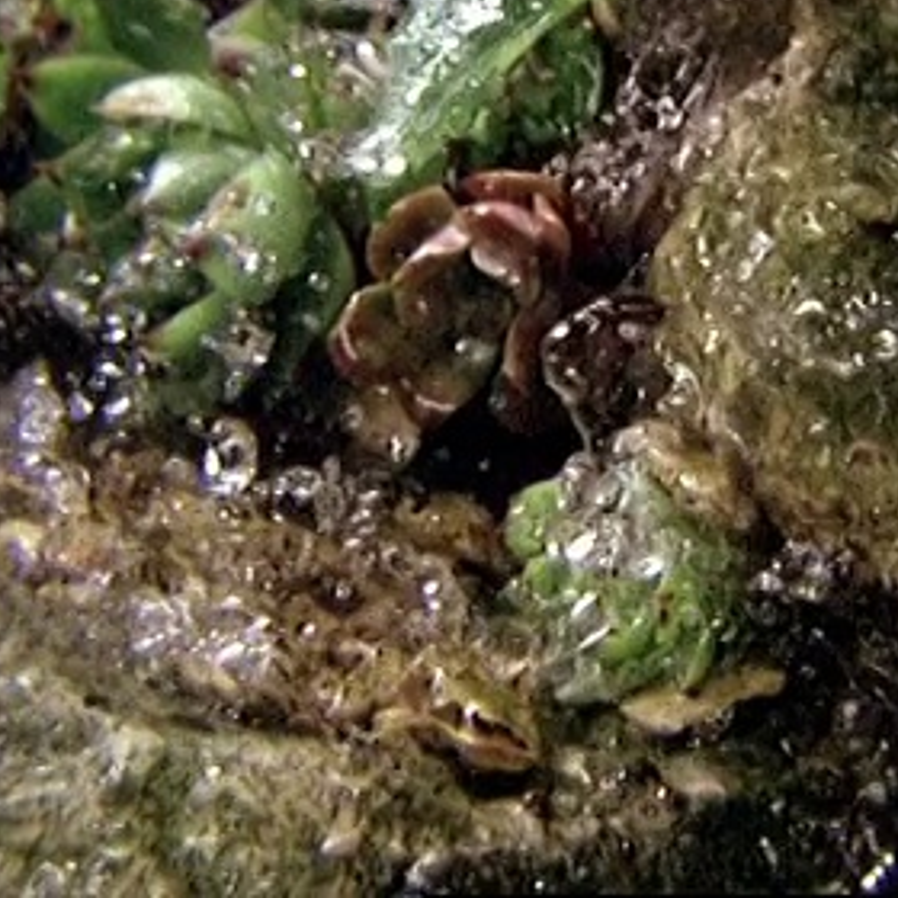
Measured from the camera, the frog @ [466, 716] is 0.436 m away.
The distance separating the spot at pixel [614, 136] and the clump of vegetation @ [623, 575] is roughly 0.089 m.
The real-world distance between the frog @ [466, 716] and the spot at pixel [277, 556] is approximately 0.054 m.
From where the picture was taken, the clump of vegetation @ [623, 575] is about 0.441 m away.
